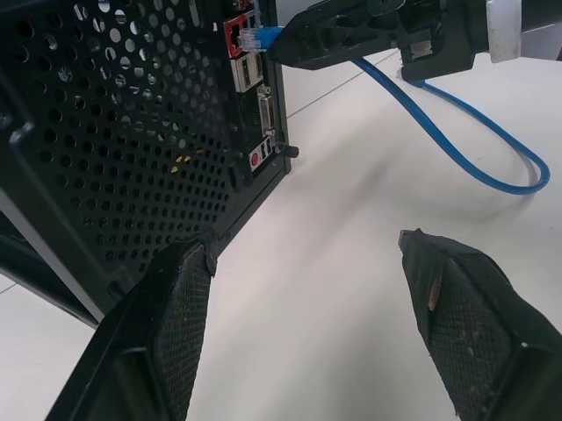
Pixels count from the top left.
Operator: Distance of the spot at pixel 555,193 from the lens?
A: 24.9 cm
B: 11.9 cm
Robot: A: 24.9 cm
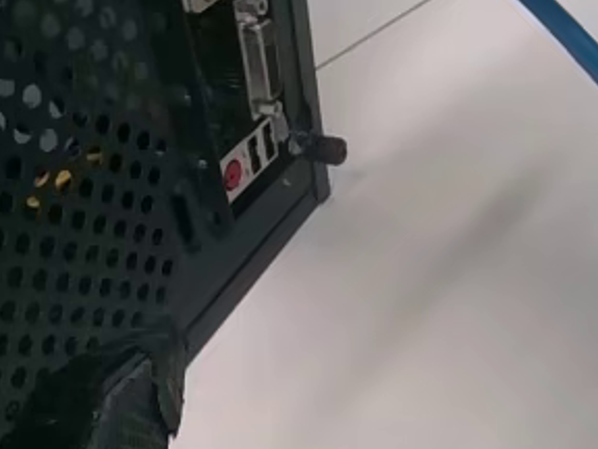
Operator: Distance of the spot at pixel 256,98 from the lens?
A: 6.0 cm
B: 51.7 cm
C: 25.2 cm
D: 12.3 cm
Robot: C: 25.2 cm
